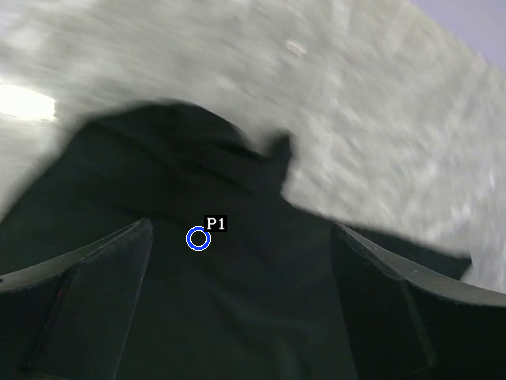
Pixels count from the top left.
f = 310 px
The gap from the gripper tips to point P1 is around 11.3 cm.
